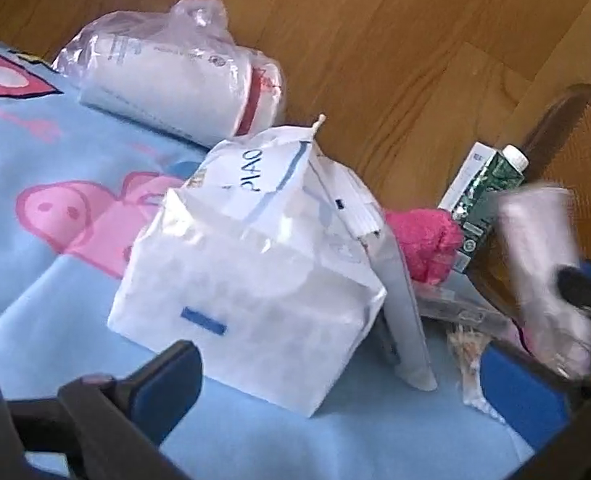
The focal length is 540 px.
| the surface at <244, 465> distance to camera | 0.169 meters |
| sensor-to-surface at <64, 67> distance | 0.369 meters |
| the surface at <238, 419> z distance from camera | 0.188 meters |
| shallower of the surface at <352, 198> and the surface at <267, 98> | The surface at <352, 198> |
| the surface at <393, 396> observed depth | 0.246 meters |
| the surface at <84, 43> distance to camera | 0.366 meters |
